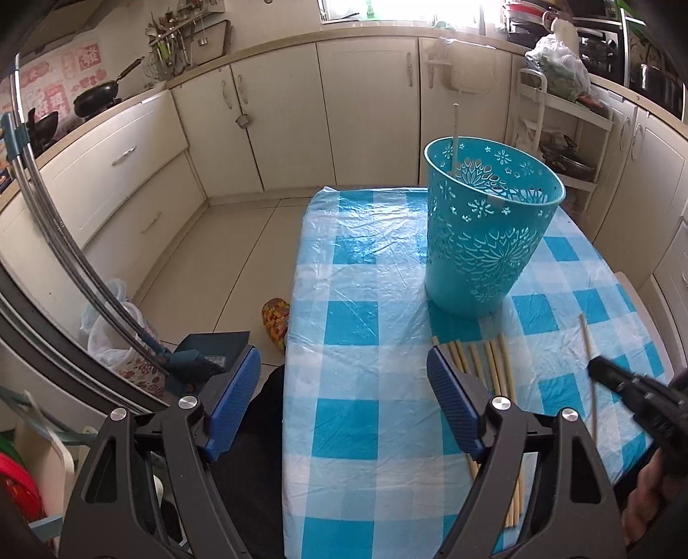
the spot at x=310, y=133 vs the spot at x=209, y=237 nearer ... the spot at x=310, y=133
spatial distance the spot at x=209, y=237 to the spot at x=427, y=408 ... 1225 mm
further back: the spot at x=483, y=352 or the spot at x=226, y=260 ... the spot at x=226, y=260
